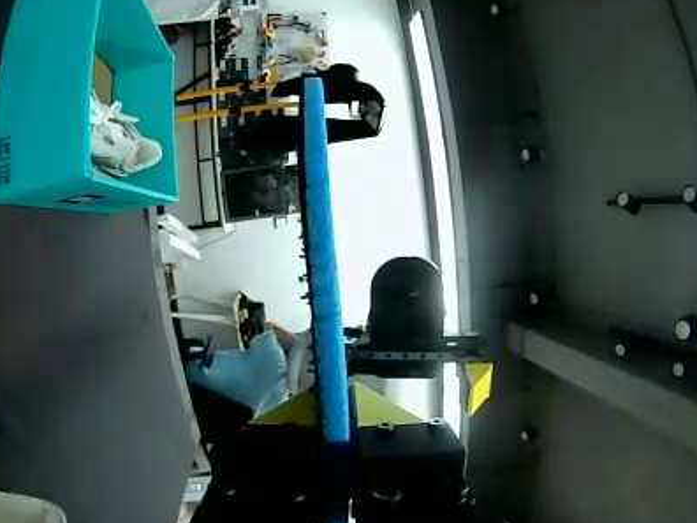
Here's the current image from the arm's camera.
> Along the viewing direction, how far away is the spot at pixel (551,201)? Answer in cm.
Roughly 279.1 centimetres
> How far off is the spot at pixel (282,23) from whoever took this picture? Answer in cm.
Roughly 294.3 centimetres
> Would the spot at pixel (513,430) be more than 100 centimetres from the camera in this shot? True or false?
True
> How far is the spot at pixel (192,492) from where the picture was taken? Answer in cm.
Roughly 241.8 centimetres
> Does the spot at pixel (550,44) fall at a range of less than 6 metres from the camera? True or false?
True
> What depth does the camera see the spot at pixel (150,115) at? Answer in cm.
Roughly 59.0 centimetres
